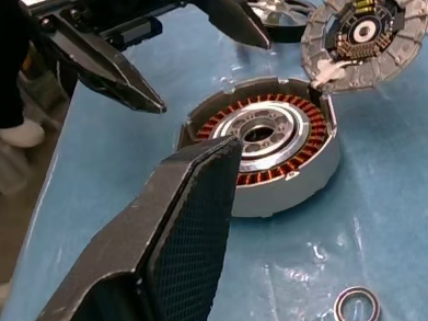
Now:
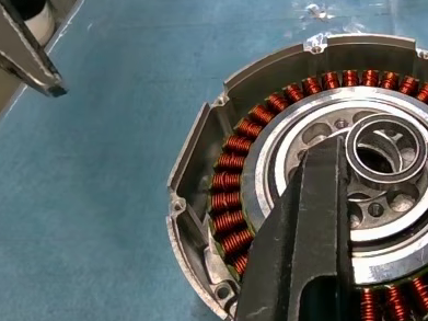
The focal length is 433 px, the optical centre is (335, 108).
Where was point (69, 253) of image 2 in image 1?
hidden
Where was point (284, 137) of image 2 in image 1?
[222, 130]
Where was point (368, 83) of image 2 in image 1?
[258, 101]
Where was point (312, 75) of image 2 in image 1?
[230, 104]
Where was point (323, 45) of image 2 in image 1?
[233, 89]
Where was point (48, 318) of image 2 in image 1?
hidden
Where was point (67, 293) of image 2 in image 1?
hidden
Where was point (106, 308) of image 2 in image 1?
hidden
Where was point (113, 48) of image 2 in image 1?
[106, 126]
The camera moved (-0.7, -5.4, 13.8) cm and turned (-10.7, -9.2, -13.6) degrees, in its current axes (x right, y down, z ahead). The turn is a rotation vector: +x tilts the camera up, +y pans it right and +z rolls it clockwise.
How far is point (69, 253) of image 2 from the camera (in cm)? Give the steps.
Match in image 1: hidden, so can't triangulate
Estimated depth ≈ 13.3 cm
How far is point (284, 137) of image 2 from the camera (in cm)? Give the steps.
Match in image 1: (222, 130)
Lens distortion: small
With the camera's turn undone = (222, 130) rotated by (10.7, 9.2, 13.6) degrees = (300, 31)
Shift in y = 31 - 137 = -106 px
Pixels from centre = 31 - 108 = -77 px
Depth = (focal length * move down - pixels from centre * move ahead) / shift = (433 * (-5.4) - (-77) * 13.8) / (-106) = (-2338.2 - (-1062.6)) / (-106) = -1275.6 / (-106) = 12.0 cm
